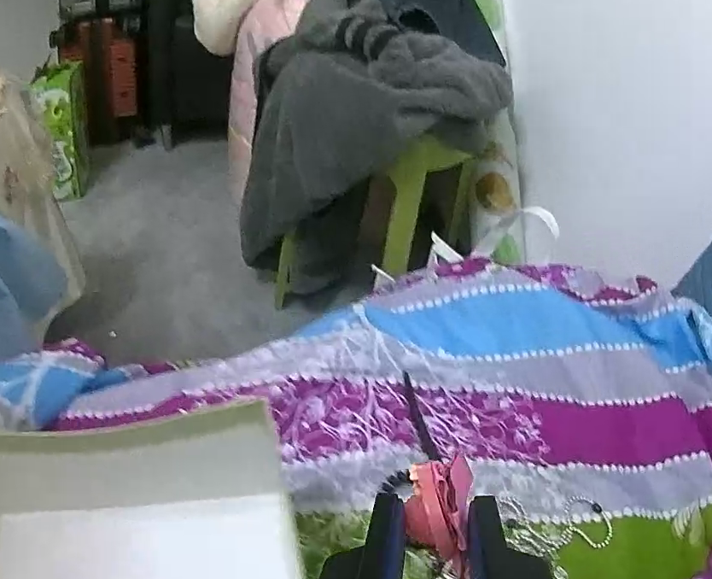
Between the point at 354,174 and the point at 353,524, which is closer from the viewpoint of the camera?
the point at 353,524

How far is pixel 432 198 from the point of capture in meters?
0.962

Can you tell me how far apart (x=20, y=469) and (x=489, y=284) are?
1.344 feet

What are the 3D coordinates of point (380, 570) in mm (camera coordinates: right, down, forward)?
(3, 49, 83)

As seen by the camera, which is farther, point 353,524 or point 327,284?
point 327,284

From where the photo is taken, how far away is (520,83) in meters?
0.910

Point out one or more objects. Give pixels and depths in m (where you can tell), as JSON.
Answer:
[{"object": "green stool", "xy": [411, 191], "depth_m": 0.774}, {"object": "pink bow hair clip", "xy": [438, 496], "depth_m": 0.120}, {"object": "silver chain", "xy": [556, 529]}, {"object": "box", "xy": [86, 447], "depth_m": 0.241}, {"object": "striped floral cloth", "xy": [600, 432], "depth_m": 0.396}]

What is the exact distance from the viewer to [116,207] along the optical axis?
1300mm

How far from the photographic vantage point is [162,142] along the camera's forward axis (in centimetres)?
155.5

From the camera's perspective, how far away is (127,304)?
1.045 m

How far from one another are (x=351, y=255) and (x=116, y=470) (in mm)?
887

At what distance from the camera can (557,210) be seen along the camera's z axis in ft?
2.764

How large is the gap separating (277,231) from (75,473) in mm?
714

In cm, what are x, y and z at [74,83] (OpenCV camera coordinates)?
(-74.9, -56.2, 117.0)

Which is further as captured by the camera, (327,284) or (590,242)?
(327,284)

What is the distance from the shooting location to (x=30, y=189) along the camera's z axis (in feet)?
2.210

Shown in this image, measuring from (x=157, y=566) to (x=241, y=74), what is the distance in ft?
3.430

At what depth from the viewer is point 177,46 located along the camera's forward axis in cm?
129.9
